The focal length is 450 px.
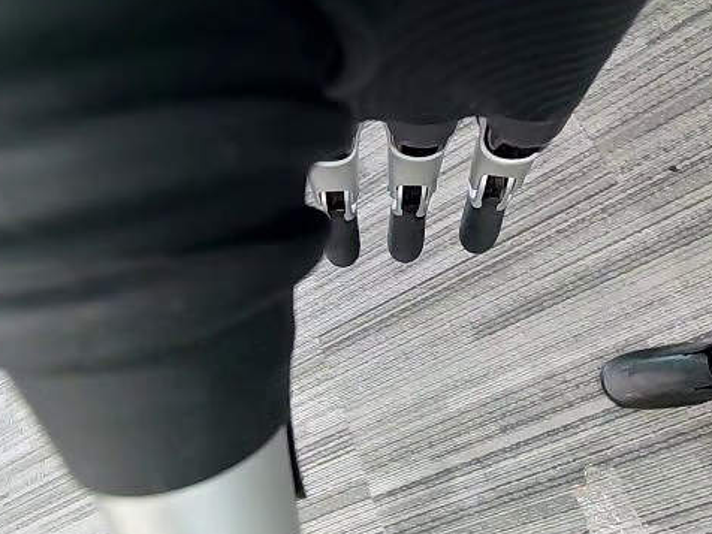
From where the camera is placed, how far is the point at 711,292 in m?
0.493

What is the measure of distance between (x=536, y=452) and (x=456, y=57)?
57.9cm

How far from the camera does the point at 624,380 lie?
49.4 cm

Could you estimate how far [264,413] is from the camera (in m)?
0.068

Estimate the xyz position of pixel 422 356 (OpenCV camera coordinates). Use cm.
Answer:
(9.4, 12.6, 62.3)

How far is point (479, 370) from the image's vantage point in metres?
0.588

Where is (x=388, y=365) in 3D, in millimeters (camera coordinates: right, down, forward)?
(47, 143, 643)

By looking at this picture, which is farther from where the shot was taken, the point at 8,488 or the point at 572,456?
the point at 8,488

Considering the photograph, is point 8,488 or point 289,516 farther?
point 8,488

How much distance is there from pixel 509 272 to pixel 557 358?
123mm

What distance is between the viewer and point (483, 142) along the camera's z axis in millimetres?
130

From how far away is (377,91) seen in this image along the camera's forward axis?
80 millimetres

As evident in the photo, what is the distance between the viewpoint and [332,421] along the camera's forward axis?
668 mm

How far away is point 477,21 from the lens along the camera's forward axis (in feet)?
0.224

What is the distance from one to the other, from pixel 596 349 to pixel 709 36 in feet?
1.312

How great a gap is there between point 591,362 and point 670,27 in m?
0.426

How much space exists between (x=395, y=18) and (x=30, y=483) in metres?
1.229

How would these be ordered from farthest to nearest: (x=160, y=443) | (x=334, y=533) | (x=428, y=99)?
(x=334, y=533)
(x=428, y=99)
(x=160, y=443)

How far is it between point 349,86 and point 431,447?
0.607m

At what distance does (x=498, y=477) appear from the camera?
559 millimetres

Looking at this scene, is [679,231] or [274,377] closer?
[274,377]

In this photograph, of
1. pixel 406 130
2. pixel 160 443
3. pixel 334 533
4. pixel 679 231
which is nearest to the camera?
pixel 160 443

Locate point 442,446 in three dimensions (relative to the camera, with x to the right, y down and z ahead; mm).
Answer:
(117, 242, 594)
